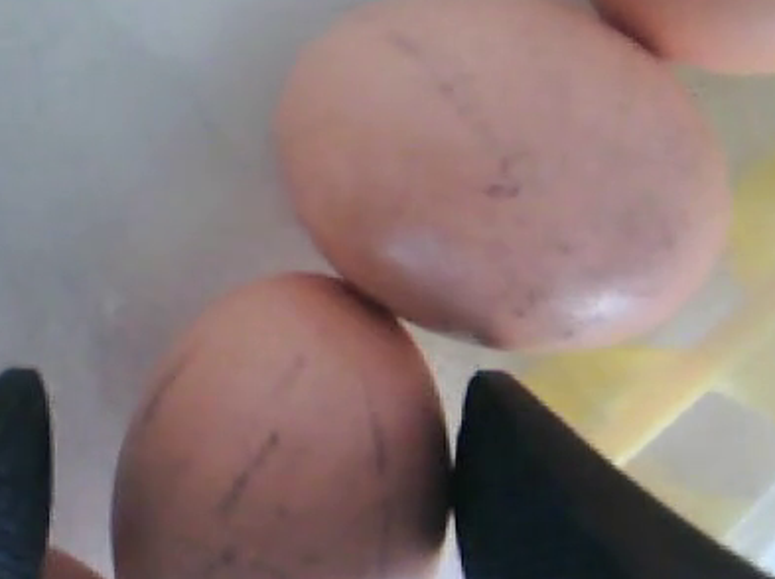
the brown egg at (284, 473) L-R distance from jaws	right: 0.1 inches
